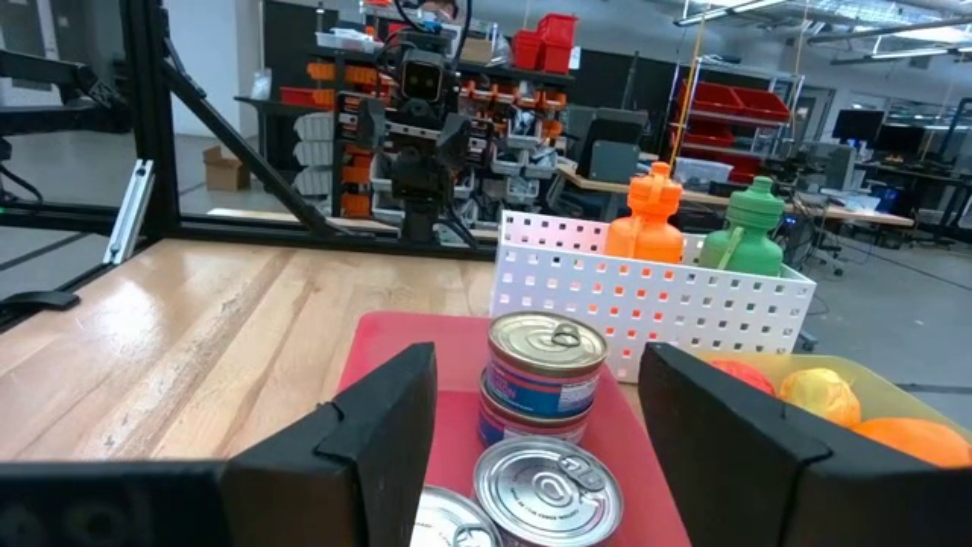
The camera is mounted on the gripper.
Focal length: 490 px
the fruit at (814,388) forward separation from fingertips along the gripper's axis (inches)	8.0
the round silver tin can at (549,491) forward separation from fingertips along the gripper's axis (inches)	4.8
the round silver tin can at (549,491) lateral side relative to the gripper	right
required lateral move for the fruit at (814,388)	right
Hand cam up/down from the tool axis for the round silver tin can at (549,491)	down
